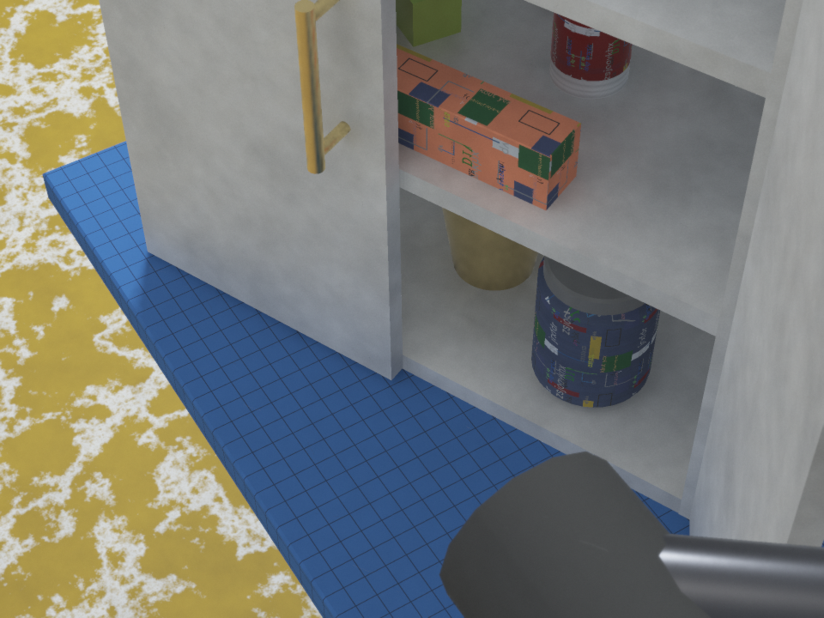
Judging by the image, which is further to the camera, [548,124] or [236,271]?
[236,271]

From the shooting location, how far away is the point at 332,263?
105.9 cm

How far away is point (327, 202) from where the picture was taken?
1.02 metres

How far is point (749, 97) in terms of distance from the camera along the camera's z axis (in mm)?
1017

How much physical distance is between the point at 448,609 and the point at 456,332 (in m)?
0.21

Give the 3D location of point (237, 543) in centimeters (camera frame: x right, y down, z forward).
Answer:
(-20.2, 27.2, 184.6)

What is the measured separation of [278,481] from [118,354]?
1.02m

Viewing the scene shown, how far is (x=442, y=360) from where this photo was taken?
1.11 meters

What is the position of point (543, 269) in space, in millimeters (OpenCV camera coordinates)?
(85, -25, 1028)

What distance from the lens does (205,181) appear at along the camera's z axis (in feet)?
3.56

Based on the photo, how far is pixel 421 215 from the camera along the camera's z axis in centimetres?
120.0

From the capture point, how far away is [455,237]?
3.669 feet

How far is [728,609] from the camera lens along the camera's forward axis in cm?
45.6

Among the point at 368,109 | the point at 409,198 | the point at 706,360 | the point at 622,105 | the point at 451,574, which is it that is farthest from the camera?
the point at 409,198

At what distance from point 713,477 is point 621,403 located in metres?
0.17

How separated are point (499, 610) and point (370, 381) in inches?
25.36

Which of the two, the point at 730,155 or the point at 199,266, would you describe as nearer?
the point at 730,155
